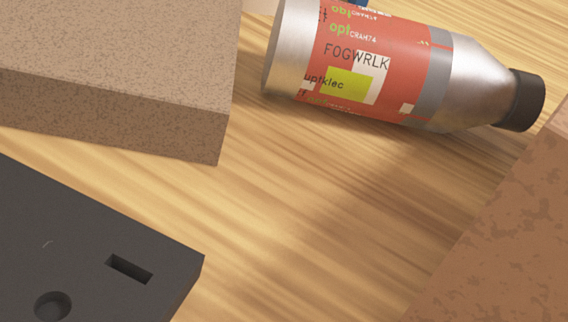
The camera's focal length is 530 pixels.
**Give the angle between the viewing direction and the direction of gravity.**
Around 50 deg.

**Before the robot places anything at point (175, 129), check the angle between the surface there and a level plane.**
Around 90 deg.

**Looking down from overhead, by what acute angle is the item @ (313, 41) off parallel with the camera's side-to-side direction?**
Around 1 deg.

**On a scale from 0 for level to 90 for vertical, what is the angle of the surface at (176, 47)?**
Around 0 deg.

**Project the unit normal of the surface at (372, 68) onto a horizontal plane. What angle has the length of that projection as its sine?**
Around 64 deg.

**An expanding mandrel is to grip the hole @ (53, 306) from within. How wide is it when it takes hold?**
Around 0.01 meters.

